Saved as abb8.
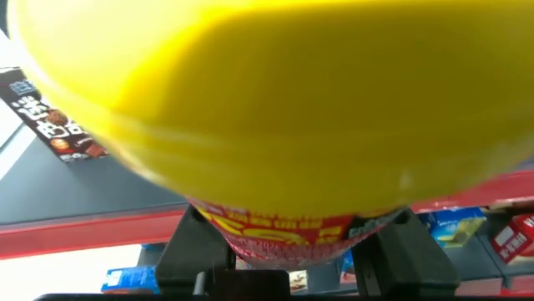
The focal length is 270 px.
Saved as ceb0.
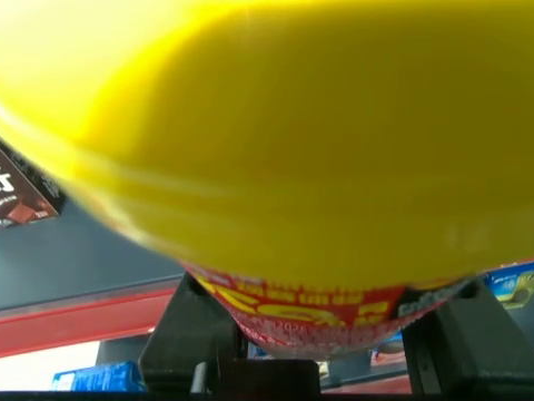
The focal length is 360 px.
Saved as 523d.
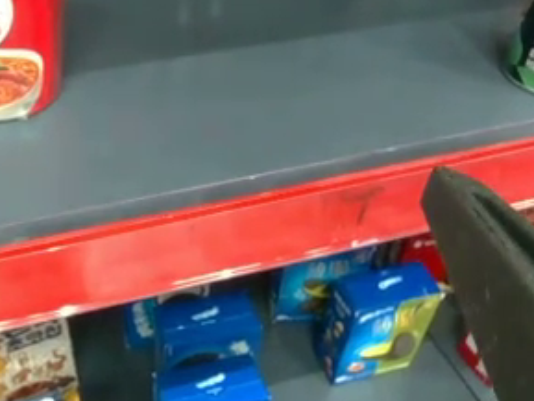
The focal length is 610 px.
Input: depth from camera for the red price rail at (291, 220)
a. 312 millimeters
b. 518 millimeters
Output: a
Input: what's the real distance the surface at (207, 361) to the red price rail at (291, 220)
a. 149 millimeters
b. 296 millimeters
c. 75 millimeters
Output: b
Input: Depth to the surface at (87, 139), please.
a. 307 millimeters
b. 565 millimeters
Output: a
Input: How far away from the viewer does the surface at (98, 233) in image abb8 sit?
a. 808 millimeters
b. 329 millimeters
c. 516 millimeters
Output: b
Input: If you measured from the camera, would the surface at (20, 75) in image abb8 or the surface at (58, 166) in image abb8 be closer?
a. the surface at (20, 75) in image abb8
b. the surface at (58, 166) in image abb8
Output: a
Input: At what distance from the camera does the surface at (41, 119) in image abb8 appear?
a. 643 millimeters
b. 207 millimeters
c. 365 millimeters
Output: c
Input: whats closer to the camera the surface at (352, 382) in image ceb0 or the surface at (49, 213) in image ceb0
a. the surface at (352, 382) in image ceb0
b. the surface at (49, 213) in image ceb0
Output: b
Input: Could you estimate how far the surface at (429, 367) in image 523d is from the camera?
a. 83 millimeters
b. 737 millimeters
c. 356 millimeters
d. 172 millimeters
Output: b
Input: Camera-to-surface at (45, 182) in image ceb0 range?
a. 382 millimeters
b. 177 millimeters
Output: a
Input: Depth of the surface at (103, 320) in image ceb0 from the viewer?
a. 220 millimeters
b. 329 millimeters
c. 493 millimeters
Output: b
